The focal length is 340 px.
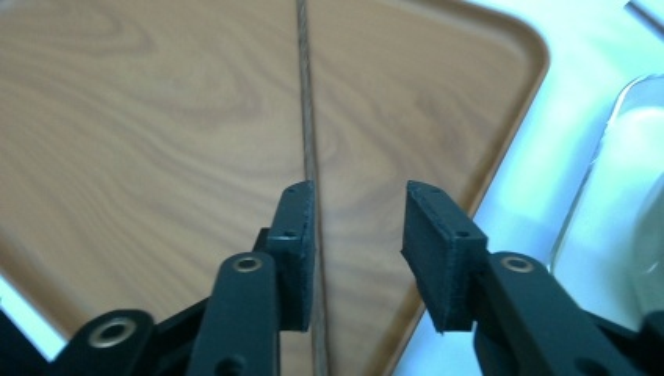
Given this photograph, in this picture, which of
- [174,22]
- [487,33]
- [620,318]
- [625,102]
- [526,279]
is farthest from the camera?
[174,22]

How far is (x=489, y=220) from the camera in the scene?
0.160 m

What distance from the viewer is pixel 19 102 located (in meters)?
0.213

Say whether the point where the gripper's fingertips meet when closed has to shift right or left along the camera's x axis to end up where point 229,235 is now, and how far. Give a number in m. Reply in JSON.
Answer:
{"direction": "left", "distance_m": 0.058}

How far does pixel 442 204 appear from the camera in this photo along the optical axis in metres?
0.088

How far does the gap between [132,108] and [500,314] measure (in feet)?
0.716

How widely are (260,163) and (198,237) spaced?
48 millimetres

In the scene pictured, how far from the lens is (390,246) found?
0.155 metres

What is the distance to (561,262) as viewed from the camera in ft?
0.487

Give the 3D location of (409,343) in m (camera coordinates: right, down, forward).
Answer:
(0.032, 0.065, 0.140)

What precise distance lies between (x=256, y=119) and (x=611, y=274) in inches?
7.29

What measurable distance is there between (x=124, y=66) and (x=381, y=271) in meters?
0.207

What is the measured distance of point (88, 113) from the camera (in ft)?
0.669

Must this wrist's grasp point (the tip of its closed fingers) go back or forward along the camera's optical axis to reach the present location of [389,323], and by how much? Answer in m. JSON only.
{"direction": "forward", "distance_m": 0.028}

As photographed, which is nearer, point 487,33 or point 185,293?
point 185,293

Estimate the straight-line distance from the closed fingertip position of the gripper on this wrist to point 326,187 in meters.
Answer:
0.059

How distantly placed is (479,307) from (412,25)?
0.634 ft

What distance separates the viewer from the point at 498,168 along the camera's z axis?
6.10 inches

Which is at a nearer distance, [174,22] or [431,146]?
[431,146]

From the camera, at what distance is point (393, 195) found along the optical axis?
165 mm

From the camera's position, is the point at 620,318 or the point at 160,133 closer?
the point at 620,318

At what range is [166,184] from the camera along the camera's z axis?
0.584 feet

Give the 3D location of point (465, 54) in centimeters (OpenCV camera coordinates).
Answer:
(8.0, -7.9, 20.1)

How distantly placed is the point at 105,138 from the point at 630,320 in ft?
0.882

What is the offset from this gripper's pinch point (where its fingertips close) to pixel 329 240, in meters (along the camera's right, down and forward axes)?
(-0.010, 0.018, 0.046)

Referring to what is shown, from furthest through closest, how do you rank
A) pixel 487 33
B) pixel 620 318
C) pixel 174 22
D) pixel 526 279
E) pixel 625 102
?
pixel 174 22, pixel 487 33, pixel 625 102, pixel 620 318, pixel 526 279

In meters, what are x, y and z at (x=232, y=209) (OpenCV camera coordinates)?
(-0.049, 0.011, 0.169)
